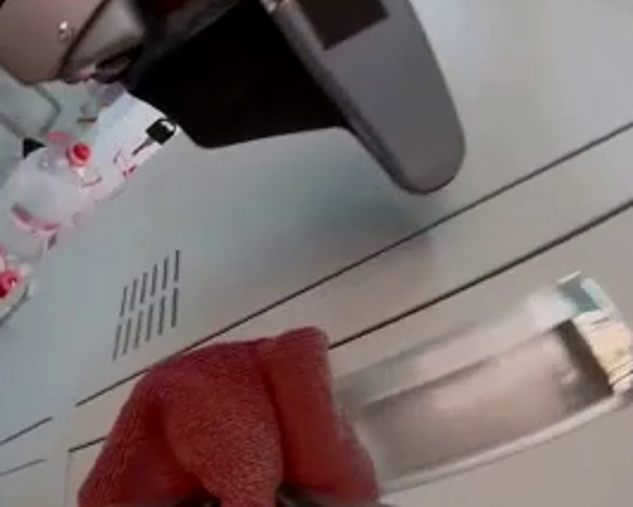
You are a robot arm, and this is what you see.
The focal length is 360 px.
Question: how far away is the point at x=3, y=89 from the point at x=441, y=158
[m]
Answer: around 2.179 m

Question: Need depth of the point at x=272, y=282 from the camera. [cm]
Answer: around 17.3 cm

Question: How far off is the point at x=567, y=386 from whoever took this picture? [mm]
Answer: around 92 mm

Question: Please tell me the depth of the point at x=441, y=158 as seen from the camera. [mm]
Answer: around 112 mm

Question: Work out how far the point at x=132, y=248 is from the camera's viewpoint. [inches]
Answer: around 10.9 in

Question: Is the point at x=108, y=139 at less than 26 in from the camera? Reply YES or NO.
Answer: NO

